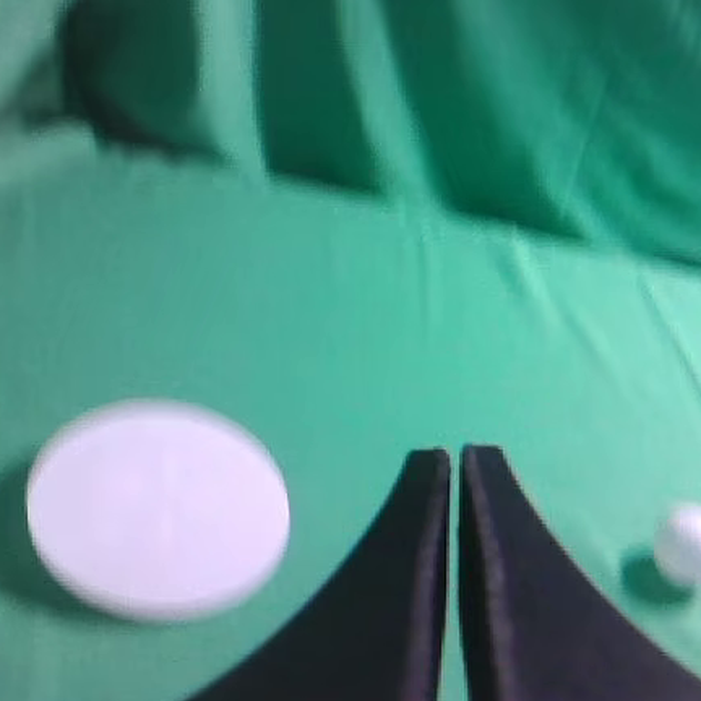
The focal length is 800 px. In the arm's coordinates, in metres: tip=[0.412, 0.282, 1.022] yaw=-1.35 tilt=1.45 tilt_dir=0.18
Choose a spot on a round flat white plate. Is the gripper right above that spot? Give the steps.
Round flat white plate: at (158, 507)
Going straight down, the gripper lands: below the picture
Gap right in the picture: about -0.082 m
Gap up in the picture: about 0.194 m
Picture right, in the arm's axes = (cos(yaw), sin(yaw)) = (cos(-1.35), sin(-1.35)) = (0.219, -0.976)
Picture up, in the arm's axes = (-sin(yaw), cos(yaw)) = (0.976, 0.219)
Move = gap right * picture right + gap up * picture up = -0.082 * (0.219, -0.976) + 0.194 * (0.976, 0.219) = (0.171, 0.123) m
Goal = tip + move = (0.412, 0.282) + (0.171, 0.123) = (0.583, 0.405) m
Distance to move = sqrt(0.171^2 + 0.123^2) = 0.211 m
Lined up (within 0.02 m)? 0.211 >= 0.02, so no
